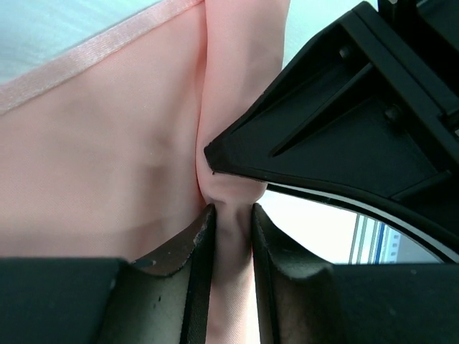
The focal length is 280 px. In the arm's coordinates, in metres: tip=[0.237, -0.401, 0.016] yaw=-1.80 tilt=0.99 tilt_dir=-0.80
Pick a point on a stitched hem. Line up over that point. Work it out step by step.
Stitched hem: at (93, 50)
Going straight down, the gripper lands at: (230, 208)
Error right in the image ≈ -0.062 m
Error up in the image ≈ 0.069 m
Image right, in the arm's axes = (cos(yaw), sin(yaw)) = (cos(-1.80), sin(-1.80)) = (-0.227, -0.974)
Image up, in the arm's axes = (-sin(yaw), cos(yaw)) = (0.974, -0.227)
Move = error right · image right + error up · image up = -0.062 · (-0.227, -0.974) + 0.069 · (0.974, -0.227) = (0.081, 0.045) m
Goal = tip + move = (0.237, -0.401) + (0.081, 0.045) = (0.318, -0.356) m
Length of the move = √(0.081² + 0.045²) = 0.093 m
Lined up to begin with (within 0.02 m)? 0.093 ≥ 0.02, so no
